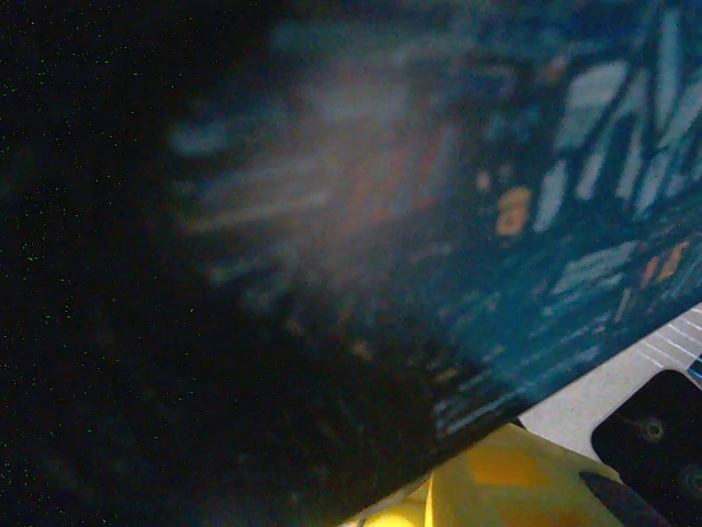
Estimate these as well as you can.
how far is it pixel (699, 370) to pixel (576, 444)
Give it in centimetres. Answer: Just about 24.7 centimetres.
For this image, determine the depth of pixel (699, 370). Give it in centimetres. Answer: Looks like 54.0 centimetres.
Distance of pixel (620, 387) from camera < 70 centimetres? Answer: yes
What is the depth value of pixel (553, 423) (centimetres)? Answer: Pixel (553, 423) sits about 36.0 centimetres away.
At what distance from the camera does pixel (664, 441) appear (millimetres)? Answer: Somewhere near 134 millimetres.
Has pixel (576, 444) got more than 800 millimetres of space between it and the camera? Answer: no
